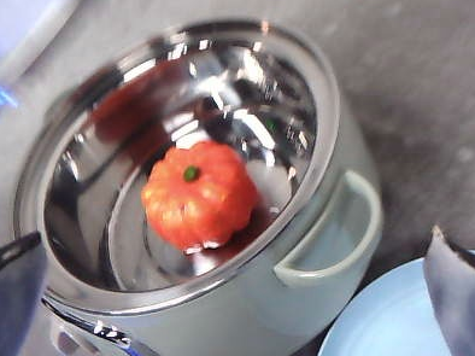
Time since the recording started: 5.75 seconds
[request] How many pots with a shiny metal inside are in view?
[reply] One
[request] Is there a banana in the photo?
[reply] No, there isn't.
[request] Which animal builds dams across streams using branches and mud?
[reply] The beaver
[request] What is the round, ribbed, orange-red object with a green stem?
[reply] It is a small toy pumpkin.
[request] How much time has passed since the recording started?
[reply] 5.75 seconds
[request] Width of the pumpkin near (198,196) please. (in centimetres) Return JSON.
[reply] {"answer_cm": 7.8}
